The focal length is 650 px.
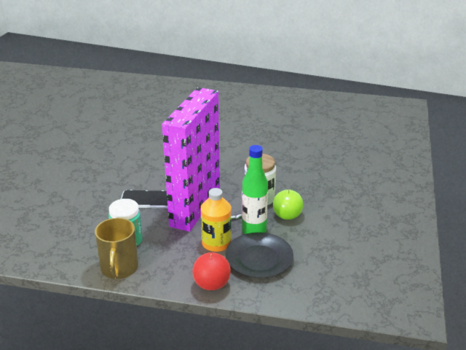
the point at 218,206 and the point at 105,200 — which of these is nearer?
the point at 218,206

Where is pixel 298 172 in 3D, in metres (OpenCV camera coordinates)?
(0.180, -0.007, 1.804)

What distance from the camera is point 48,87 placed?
224.8cm

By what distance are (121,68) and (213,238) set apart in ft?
8.865

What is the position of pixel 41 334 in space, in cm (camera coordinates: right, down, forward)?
(-65.3, 54.1, 221.9)

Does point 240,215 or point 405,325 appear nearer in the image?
point 405,325

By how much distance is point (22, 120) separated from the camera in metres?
2.051

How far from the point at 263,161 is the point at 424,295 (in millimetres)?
500

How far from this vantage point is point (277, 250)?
4.982 feet

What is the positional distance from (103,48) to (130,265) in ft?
10.071

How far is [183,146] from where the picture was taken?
1.456 metres

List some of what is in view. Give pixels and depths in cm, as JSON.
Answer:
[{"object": "plate", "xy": [259, 254], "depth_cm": 151.0}, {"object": "box", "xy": [191, 157], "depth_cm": 149.8}]

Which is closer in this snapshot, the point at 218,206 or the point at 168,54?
the point at 218,206

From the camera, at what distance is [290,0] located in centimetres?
372.6

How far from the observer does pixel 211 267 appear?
1.375 m

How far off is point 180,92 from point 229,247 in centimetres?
84.9

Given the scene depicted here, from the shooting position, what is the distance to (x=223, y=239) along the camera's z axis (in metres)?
1.511

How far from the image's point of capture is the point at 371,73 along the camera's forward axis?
3798 millimetres
